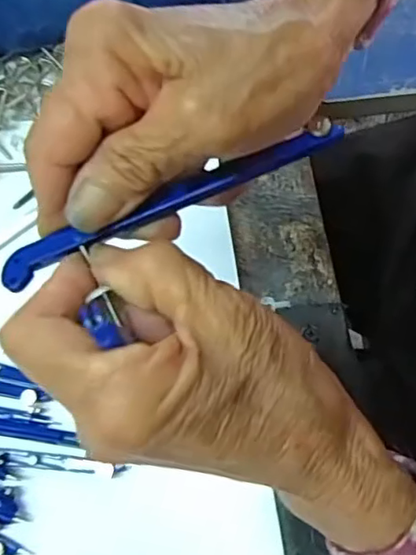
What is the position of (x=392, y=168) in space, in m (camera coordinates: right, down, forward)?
(0.150, -0.089, 0.430)

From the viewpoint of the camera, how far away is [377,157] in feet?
1.426

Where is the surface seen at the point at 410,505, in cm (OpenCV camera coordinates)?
(6.3, 7.0, 17.0)

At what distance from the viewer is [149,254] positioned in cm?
17.0

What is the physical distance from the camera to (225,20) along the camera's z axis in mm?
164

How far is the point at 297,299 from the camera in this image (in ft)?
0.991

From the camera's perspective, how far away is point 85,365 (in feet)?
0.491

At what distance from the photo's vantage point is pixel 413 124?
1.420 feet

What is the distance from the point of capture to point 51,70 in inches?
14.07

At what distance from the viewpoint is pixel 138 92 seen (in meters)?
0.168

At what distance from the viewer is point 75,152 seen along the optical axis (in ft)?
0.577

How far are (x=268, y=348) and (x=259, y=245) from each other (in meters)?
0.158

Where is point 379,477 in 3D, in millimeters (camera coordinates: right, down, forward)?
(53, 60, 167)
